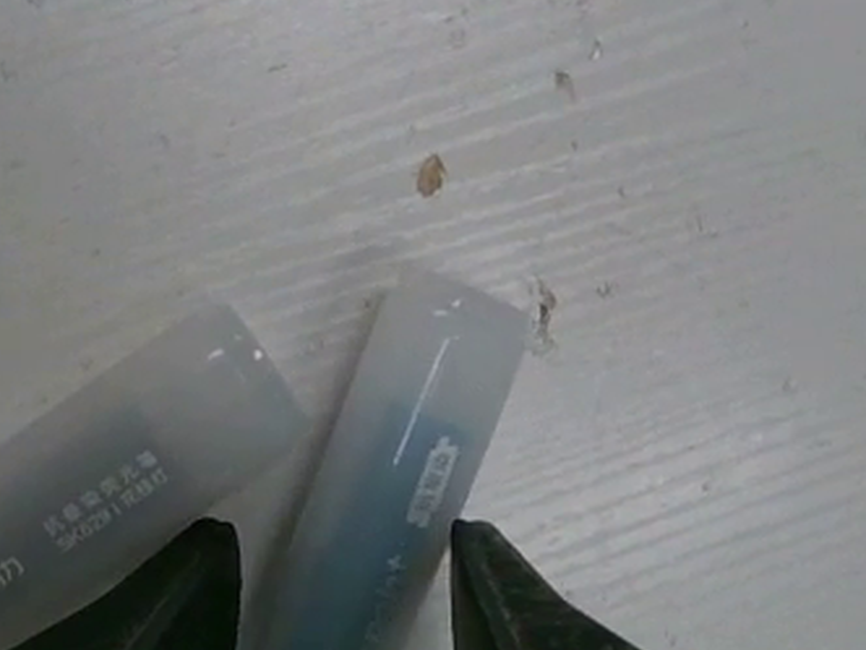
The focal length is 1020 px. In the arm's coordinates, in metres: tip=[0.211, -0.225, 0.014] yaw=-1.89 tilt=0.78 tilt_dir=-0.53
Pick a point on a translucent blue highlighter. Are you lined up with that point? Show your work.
Translucent blue highlighter: pixel (442, 353)
Where the gripper would land if it went straight down: (340, 535)
Gap right in the picture ≈ 0.017 m
Gap up in the picture ≈ 0.027 m
Picture right, in the arm's axes = (cos(yaw), sin(yaw)) = (cos(-1.89), sin(-1.89)) = (-0.314, -0.949)
Picture up, in the arm's axes = (-sin(yaw), cos(yaw)) = (0.949, -0.314)
Move = gap right × picture right + gap up × picture up = 0.017 × (-0.314, -0.949) + 0.027 × (0.949, -0.314) = (0.020, -0.025) m
Goal = tip + move = (0.211, -0.225) + (0.020, -0.025) = (0.231, -0.250) m
Distance to move = √(0.020² + (-0.025)²) = 0.032 m
Lined up (within 0.02 m)? 0.032 ≥ 0.02, so no
